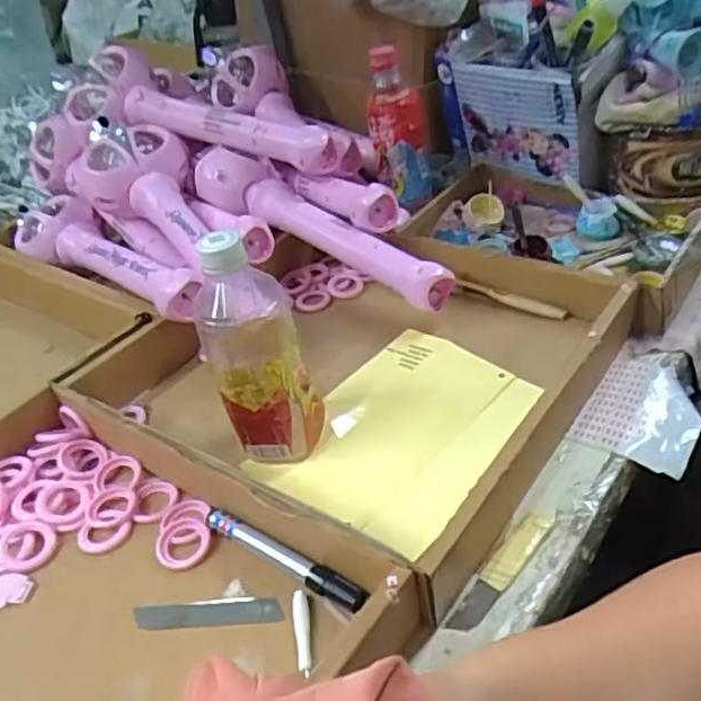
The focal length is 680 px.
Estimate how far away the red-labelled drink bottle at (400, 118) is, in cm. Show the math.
Edges: (382, 45), (412, 210)
Physical size ~ 18.7 cm
Apparent size = sqrt((412 - 382)**2 + (210 - 45)**2) = 168 px
Distance from the camera = focal length * physical size / apparent size = 680 * 18.7 / 168 = 75.7 cm
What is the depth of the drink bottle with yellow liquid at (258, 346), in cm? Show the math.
Edges: (216, 231), (289, 462)
Physical size ~ 17.7 cm
Apparent size = sqrt((289 - 216)**2 + (462 - 231)**2) = 242 px
Distance from the camera = focal length * physical size / apparent size = 680 * 17.7 / 242 = 49.7 cm
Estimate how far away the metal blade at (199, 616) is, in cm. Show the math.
Edges: (134, 618), (281, 608)
Physical size ~ 9.6 cm
Apparent size = sqrt((281 - 134)**2 + (618 - 608)**2) = 147 px
Distance from the camera = focal length * physical size / apparent size = 680 * 9.6 / 147 = 44.4 cm
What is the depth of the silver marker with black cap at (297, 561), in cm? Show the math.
Edges: (207, 515), (363, 604)
Physical size ~ 12.0 cm
Apparent size = sqrt((363 - 207)**2 + (604 - 515)**2) = 180 px
Distance from the camera = focal length * physical size / apparent size = 680 * 12.0 / 180 = 45.3 cm
